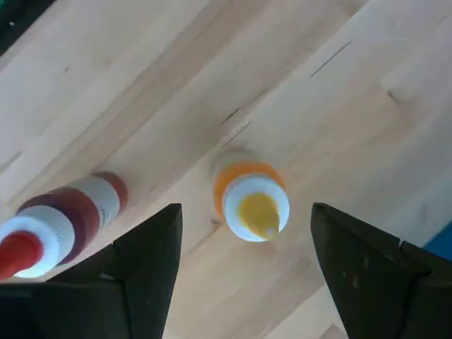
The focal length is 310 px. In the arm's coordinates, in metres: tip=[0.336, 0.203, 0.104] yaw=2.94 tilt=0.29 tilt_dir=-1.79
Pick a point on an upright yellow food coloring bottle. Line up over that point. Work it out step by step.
Upright yellow food coloring bottle: at (249, 203)
Spot straight below the gripper: (250, 214)
Error right in the picture ≈ -0.001 m
Error up in the picture ≈ 0.004 m
Picture right, in the arm's axes = (cos(yaw), sin(yaw)) = (cos(2.94), sin(2.94)) = (-0.980, 0.200)
Picture up, in the arm's axes = (-sin(yaw), cos(yaw)) = (-0.200, -0.980)
Move = error right * picture right + error up * picture up = -0.001 * (-0.980, 0.200) + 0.004 * (-0.200, -0.980) = (0.000, -0.004) m
New position = tip + move = (0.336, 0.203) + (0.000, -0.004) = (0.336, 0.199) m
Length of the move = sqrt(0.000^2 + (-0.004)^2) = 0.004 m
Lined up already (within 0.02 m)? 0.004 < 0.02, so yes
